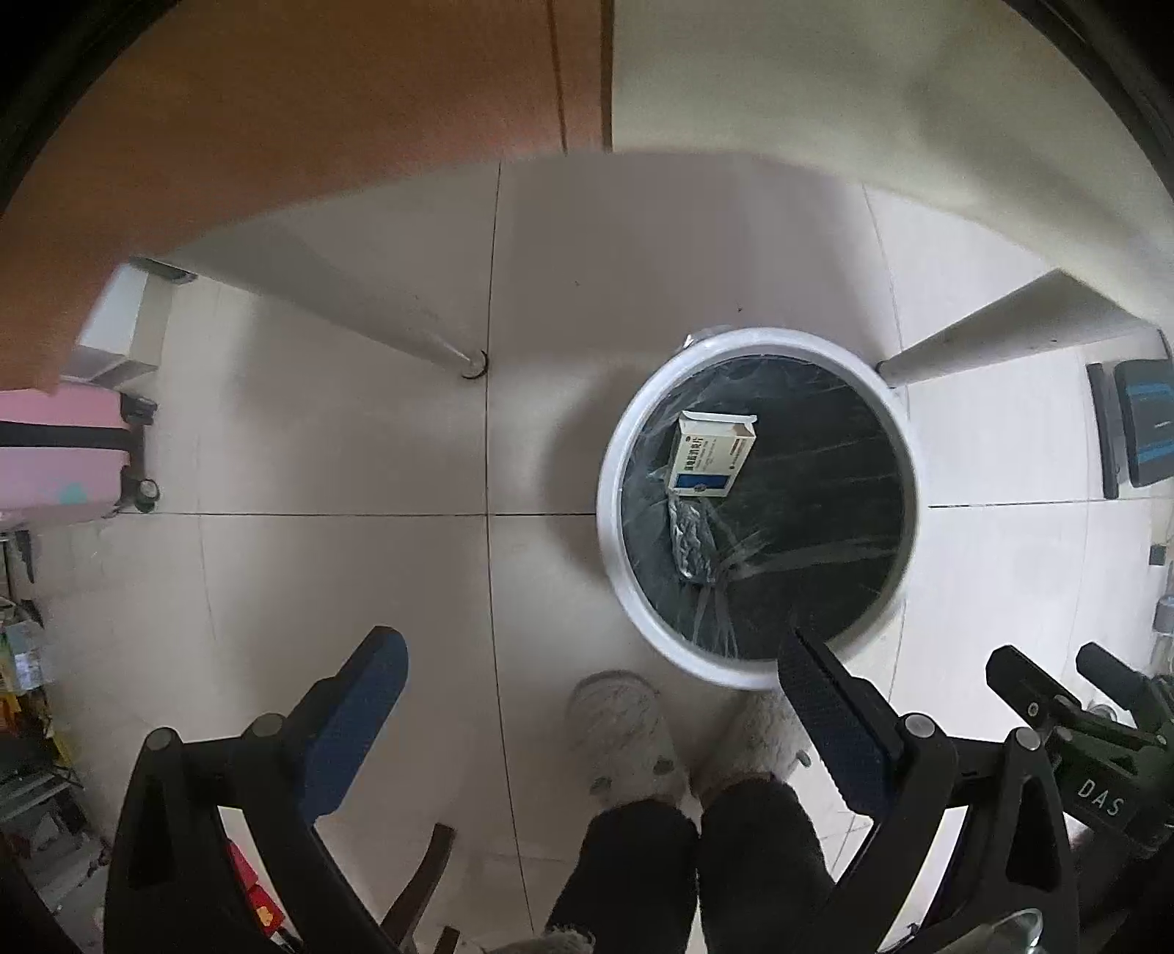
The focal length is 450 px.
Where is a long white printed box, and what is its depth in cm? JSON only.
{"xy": [711, 445], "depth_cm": 44.3}
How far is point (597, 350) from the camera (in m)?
0.565
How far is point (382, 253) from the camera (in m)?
0.579
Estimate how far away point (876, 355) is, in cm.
53.8
